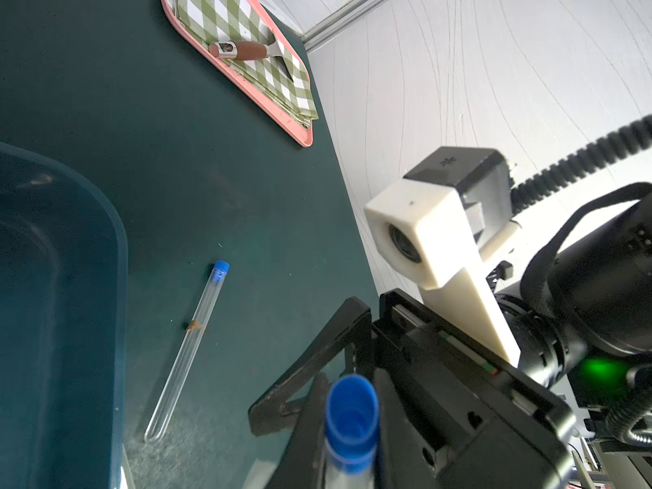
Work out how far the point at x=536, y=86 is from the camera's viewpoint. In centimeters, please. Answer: 51.0 centimeters
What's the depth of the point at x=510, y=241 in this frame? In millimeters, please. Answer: 112 millimeters
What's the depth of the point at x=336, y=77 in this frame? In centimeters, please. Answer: 69.6 centimeters
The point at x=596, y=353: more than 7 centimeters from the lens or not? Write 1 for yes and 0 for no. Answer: 1
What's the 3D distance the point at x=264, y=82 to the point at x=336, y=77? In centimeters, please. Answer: 30.0 centimeters
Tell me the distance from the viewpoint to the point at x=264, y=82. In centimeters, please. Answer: 46.9 centimeters
